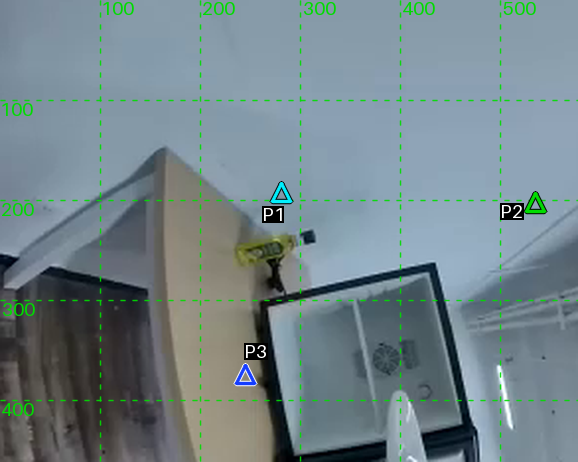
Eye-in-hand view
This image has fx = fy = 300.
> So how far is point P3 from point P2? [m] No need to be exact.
about 1.22 meters
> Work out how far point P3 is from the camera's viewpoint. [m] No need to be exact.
about 0.61 meters
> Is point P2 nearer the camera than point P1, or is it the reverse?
point P1
